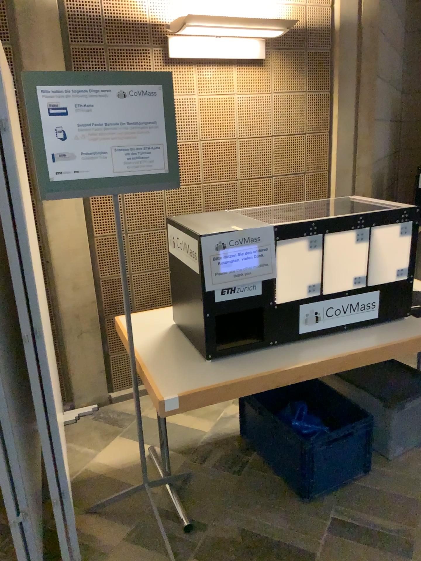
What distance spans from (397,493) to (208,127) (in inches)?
85.9

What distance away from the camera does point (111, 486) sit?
2236 mm

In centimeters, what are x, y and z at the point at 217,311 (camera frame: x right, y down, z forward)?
(3, 14, 181)

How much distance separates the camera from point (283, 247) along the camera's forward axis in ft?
6.03

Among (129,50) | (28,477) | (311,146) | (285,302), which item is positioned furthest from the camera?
(311,146)

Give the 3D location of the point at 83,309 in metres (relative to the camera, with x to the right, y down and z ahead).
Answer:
(-0.74, 0.20, 2.75)

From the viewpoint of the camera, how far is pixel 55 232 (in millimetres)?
2590

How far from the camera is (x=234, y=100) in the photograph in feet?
9.32

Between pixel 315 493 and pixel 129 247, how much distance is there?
164 centimetres

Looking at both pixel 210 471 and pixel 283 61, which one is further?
pixel 283 61

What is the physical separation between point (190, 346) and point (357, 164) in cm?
204

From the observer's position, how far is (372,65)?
3143 millimetres

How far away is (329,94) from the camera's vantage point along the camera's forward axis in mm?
3084

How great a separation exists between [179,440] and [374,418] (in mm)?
1020

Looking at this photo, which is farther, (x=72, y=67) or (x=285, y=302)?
(x=72, y=67)

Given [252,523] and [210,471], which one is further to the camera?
[210,471]

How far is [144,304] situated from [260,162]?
1176mm

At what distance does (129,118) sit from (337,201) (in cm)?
180

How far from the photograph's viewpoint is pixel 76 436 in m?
2.65

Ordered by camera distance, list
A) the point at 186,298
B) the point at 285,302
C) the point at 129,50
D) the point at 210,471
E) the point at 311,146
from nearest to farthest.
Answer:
the point at 285,302
the point at 186,298
the point at 210,471
the point at 129,50
the point at 311,146

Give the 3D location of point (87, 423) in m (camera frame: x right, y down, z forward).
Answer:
(-0.72, 0.88, 2.77)

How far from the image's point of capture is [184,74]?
268 centimetres

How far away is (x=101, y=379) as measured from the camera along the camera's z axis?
9.54 feet
